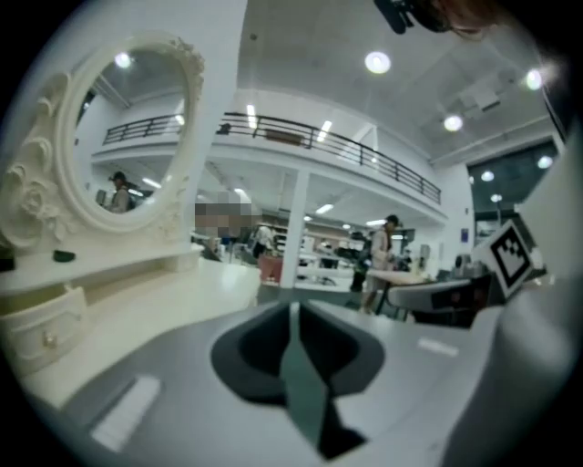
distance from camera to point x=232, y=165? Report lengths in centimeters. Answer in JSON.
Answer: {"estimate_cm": 280}
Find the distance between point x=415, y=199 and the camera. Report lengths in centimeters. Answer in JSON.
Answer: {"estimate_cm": 311}
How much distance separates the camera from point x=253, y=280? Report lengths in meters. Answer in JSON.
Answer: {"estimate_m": 0.58}
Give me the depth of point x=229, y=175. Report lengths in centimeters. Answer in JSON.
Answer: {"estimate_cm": 335}
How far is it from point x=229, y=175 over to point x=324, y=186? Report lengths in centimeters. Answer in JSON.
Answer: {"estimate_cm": 253}
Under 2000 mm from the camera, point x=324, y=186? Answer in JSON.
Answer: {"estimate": false}
